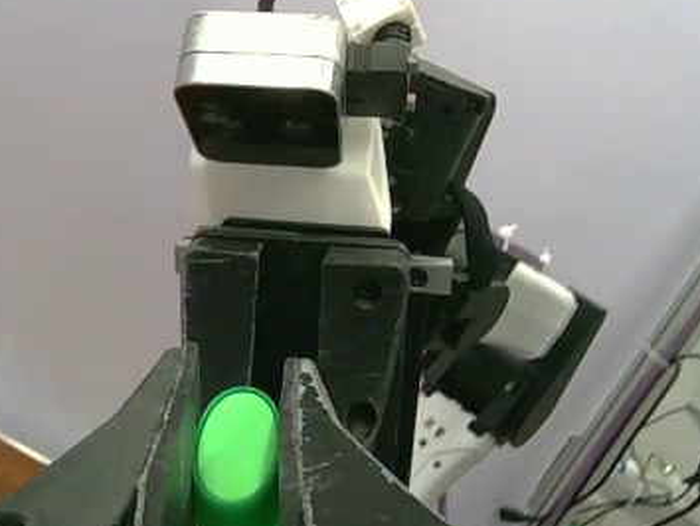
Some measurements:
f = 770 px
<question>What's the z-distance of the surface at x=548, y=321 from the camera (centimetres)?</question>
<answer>53.3</answer>
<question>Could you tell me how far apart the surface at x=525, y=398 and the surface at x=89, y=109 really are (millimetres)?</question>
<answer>525</answer>
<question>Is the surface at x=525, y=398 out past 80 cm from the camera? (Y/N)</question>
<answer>N</answer>
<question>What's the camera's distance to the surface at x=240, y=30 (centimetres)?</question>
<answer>19.1</answer>
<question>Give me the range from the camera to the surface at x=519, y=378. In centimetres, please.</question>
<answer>56.9</answer>
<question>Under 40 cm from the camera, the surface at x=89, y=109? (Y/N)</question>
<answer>N</answer>
